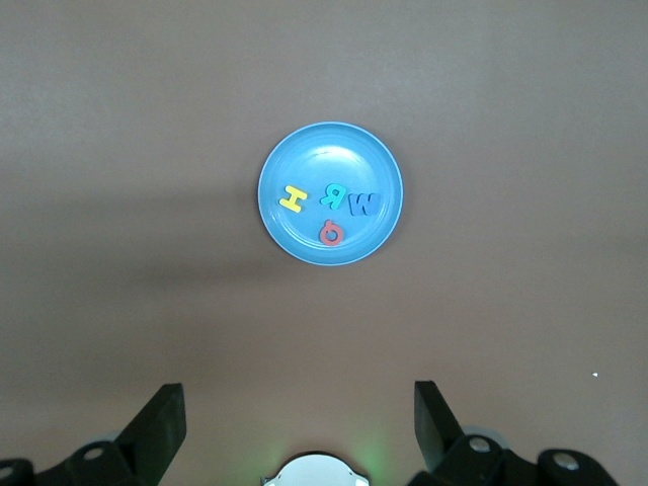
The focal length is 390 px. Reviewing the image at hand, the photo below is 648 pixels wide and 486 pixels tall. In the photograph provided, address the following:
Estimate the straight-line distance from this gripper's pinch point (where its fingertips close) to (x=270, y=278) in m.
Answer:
0.431

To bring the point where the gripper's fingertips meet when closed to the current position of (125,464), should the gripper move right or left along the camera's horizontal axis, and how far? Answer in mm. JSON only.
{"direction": "left", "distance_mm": 41}

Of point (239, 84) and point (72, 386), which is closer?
point (239, 84)

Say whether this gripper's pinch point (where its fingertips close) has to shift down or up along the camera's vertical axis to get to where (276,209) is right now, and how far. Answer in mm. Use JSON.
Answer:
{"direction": "up", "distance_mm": 110}

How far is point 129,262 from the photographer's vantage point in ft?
1.891

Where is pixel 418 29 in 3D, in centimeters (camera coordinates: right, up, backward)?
(11.9, 27.7, -50.2)

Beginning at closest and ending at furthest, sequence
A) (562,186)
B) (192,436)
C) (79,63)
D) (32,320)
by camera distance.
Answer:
1. (79,63)
2. (562,186)
3. (32,320)
4. (192,436)

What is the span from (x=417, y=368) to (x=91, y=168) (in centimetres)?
57.2

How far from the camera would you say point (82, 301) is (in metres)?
0.591

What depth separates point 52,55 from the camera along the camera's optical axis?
0.499 metres

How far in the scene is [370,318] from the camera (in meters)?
0.609

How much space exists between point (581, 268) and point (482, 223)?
0.585 feet

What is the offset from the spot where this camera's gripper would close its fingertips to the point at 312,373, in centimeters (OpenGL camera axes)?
(-1.2, -14.8, -46.9)

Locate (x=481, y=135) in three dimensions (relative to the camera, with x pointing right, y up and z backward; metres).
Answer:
(0.215, 0.152, -0.540)

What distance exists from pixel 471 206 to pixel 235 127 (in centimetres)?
35.1

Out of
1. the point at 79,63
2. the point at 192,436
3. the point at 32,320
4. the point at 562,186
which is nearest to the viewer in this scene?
the point at 79,63

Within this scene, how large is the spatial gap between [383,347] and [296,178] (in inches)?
11.75

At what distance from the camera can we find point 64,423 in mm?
647

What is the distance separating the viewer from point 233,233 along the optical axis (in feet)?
1.864

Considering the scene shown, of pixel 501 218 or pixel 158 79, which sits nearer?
pixel 158 79

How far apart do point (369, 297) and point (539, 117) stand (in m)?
0.348

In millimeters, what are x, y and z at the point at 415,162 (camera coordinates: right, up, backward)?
(125, 115, -548)

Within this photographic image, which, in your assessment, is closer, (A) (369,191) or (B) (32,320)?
(A) (369,191)

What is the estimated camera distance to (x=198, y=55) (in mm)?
503

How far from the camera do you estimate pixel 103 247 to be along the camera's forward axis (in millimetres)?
569

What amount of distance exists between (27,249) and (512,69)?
72.8 centimetres

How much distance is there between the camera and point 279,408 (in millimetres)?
648
